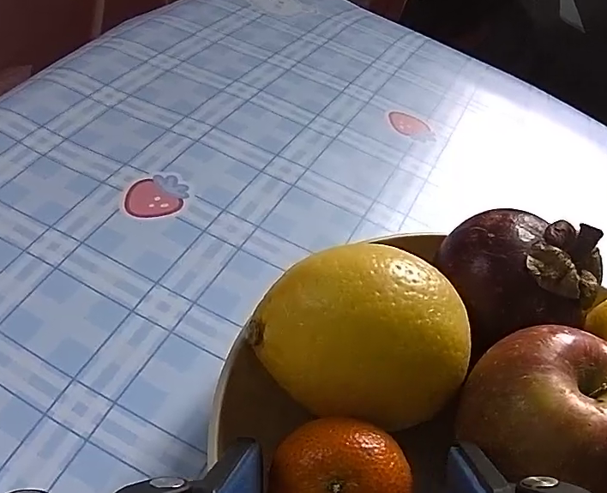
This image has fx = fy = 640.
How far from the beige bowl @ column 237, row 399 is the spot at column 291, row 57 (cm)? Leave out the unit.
26

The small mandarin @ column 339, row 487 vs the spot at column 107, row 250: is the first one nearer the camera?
yes

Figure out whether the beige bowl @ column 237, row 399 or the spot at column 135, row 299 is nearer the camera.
beige bowl @ column 237, row 399

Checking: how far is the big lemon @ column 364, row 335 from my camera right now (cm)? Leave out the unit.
16

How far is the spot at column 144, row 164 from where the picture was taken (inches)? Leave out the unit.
11

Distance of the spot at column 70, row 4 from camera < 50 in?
yes

